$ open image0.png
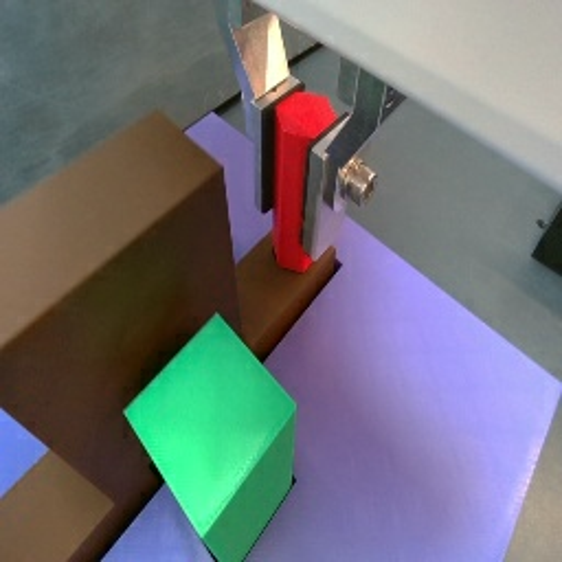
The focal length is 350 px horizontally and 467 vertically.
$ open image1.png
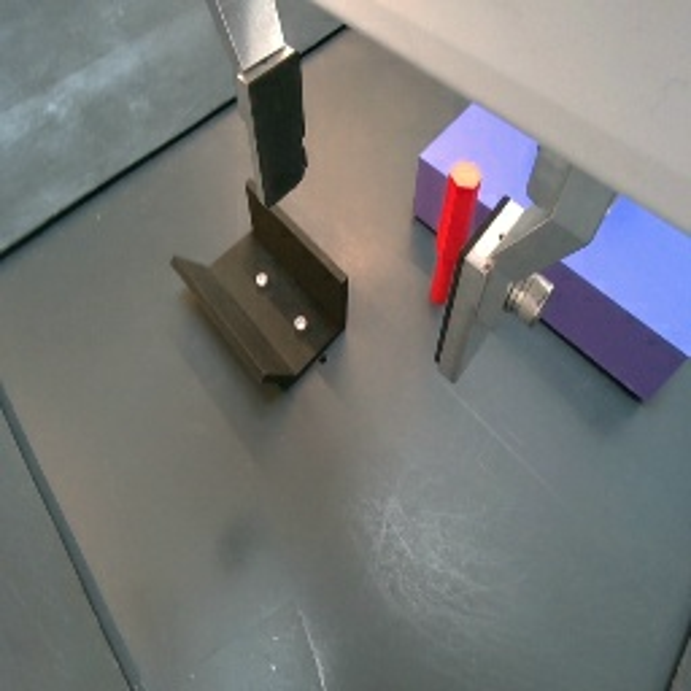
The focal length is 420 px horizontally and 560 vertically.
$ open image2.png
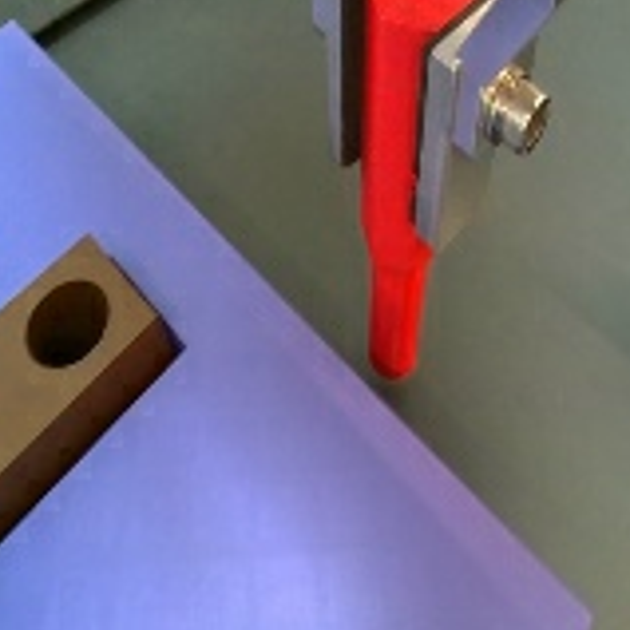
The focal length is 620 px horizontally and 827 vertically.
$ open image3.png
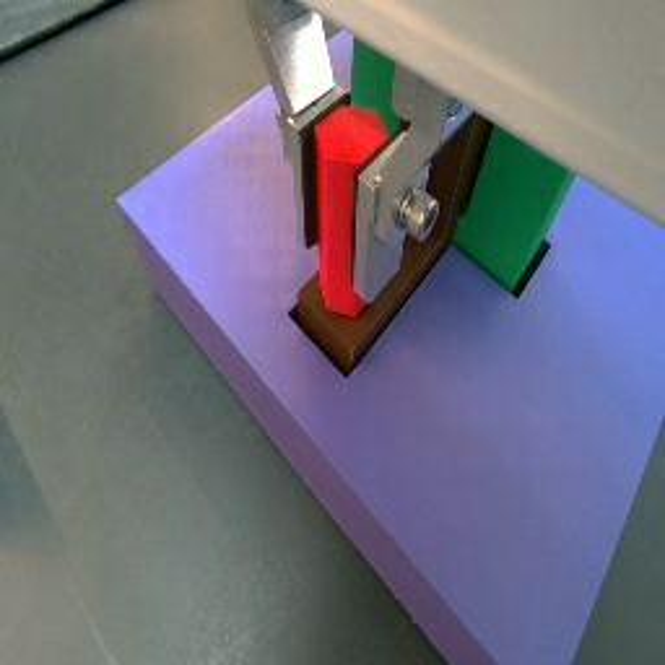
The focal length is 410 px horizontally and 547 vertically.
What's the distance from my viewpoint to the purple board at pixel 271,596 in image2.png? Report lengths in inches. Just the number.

4.9

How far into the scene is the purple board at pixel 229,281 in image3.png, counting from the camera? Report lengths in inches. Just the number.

7.0

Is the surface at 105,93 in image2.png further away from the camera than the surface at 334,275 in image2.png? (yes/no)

yes

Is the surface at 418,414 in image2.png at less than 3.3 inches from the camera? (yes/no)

no

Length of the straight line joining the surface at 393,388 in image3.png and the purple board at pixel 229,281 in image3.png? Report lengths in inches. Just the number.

3.1

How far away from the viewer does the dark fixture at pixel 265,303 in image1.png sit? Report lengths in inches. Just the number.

14.1

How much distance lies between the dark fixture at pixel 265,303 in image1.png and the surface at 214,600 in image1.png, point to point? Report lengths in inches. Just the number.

6.9

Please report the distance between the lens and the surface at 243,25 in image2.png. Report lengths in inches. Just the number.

12.0

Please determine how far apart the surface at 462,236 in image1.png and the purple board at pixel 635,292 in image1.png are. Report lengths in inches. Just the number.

5.0

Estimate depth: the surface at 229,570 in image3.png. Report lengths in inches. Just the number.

7.1

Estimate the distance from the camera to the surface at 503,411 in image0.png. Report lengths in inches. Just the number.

5.4

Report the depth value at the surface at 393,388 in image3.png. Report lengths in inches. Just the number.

6.3

